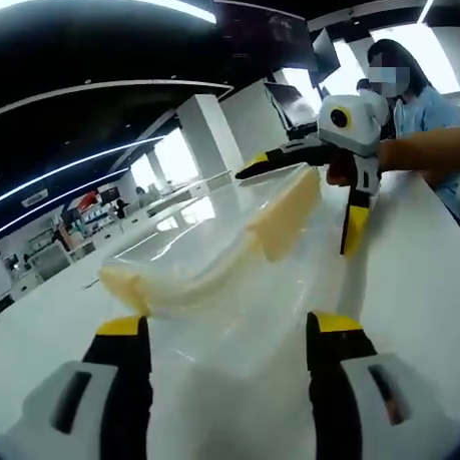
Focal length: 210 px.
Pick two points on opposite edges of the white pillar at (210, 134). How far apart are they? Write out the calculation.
True size ≈ 100.7 cm
Edge pixels: (188, 146), (229, 126)
Size in the image = sqrt((229 - 188)^2 + (146 - 126)^2) = 46 px
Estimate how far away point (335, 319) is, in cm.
8.2
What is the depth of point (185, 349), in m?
0.132
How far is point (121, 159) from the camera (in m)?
5.461
